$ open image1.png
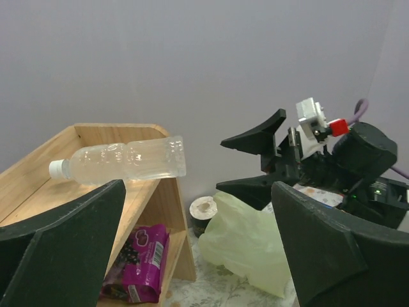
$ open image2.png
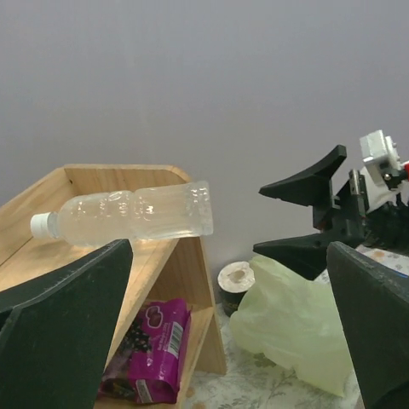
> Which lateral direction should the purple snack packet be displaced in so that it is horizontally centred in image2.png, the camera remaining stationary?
right
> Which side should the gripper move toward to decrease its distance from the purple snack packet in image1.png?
left
